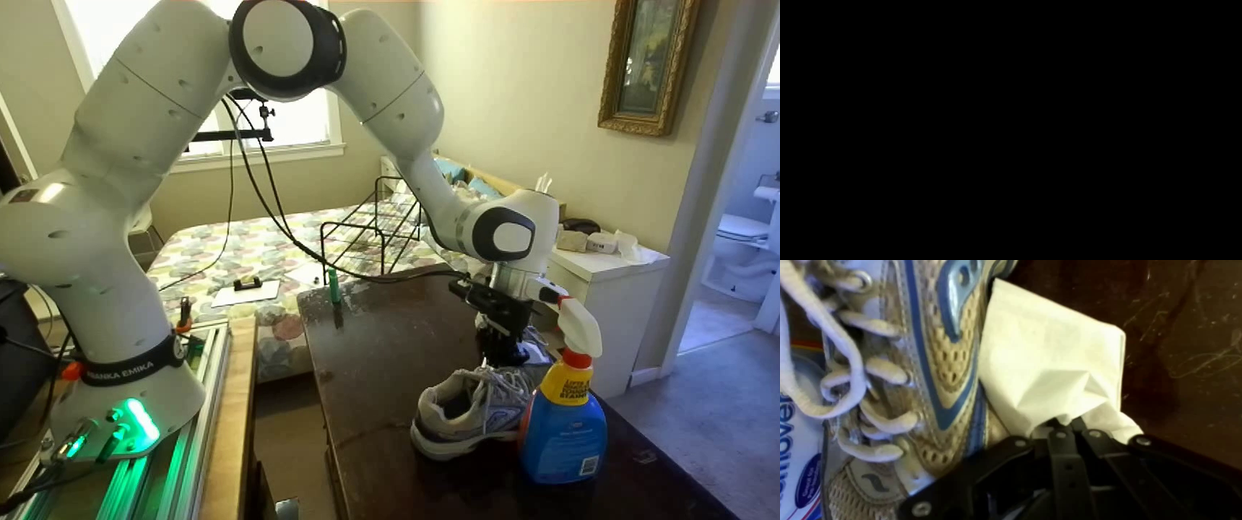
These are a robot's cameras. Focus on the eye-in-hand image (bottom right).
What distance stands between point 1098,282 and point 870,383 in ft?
0.49

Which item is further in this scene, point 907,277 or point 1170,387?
point 1170,387

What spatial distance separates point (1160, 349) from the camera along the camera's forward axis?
7.16 inches

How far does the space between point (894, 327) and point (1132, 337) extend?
0.14 m

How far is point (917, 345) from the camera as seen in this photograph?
9.9cm

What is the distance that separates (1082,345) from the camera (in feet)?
0.48

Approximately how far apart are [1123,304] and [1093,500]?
0.14 m

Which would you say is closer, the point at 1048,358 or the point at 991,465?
the point at 991,465

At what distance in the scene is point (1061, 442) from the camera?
4.80 inches

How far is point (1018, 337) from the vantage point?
142mm

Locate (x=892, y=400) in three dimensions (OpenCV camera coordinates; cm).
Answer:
(-4.4, 0.4, 10.8)

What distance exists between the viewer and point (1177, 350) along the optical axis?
180 mm

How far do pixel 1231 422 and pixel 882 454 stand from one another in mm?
192

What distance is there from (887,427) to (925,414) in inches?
0.54

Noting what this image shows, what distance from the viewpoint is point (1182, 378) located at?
0.591 ft

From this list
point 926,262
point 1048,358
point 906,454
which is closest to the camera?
point 926,262

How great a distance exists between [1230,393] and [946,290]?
176mm

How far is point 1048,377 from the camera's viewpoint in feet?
0.47

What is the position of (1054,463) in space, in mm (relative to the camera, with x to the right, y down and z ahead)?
(15, 25, 100)

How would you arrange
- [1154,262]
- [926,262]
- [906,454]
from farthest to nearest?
[1154,262], [906,454], [926,262]

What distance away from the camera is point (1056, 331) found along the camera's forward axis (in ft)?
0.47

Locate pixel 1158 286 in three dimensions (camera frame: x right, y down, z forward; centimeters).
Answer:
(9.1, -6.3, 18.0)
